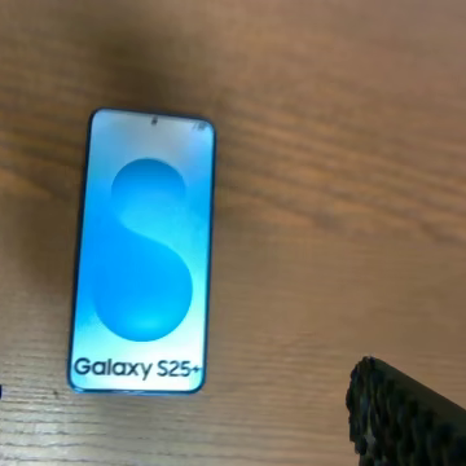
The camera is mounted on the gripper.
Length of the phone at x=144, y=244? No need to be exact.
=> I'd put the phone at x=144, y=244 at 16 centimetres.
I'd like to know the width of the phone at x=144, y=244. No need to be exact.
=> Just about 8 centimetres.
